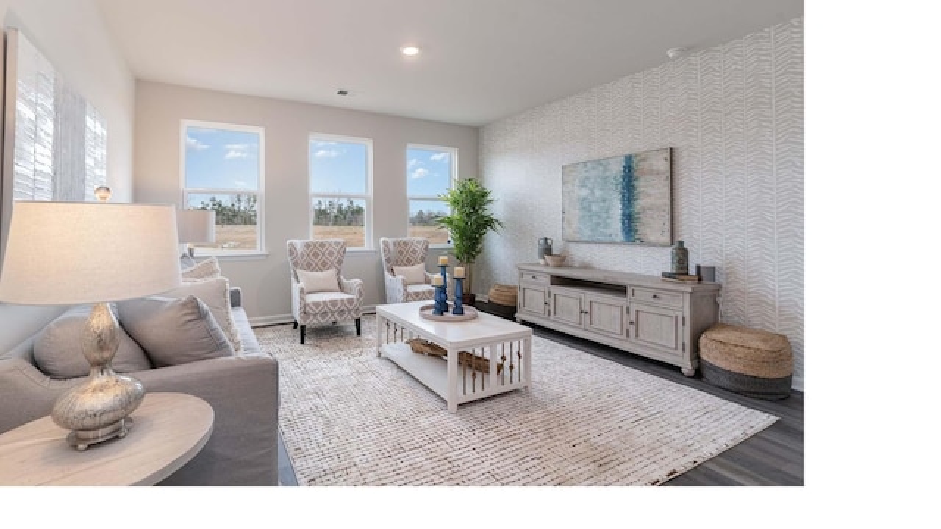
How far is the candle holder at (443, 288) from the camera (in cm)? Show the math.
Opposite edges: (440, 264), (443, 311)
True size ≈ 35.1 cm
Size in the image = √((443 - 440)² + (311 - 264)²) = 47 px
Focal length ≈ 420 px
Distance = focal length · true size / size in the image = 420 · 35.1 / 47 = 313.7 cm
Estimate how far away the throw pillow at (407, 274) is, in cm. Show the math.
Opposite edges: (394, 274), (426, 271)
True size ≈ 38.2 cm
Size in the image = √((426 - 394)² + (274 - 271)²) = 32 px
Distance = focal length · true size / size in the image = 420 · 38.2 / 32 = 501.4 cm
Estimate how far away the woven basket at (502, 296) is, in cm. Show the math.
Opposite edges: (487, 295), (517, 295)
True size ≈ 36.3 cm
Size in the image = 517 - 487 = 30 px
Distance = focal length · true size / size in the image = 420 · 36.3 / 30 = 508.2 cm
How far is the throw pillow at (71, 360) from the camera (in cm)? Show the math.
Opposite edges: (32, 359), (141, 347)
True size ≈ 33.9 cm
Size in the image = √((141 - 32)² + (359 - 347)²) = 110 px
Distance = focal length · true size / size in the image = 420 · 33.9 / 110 = 129.4 cm
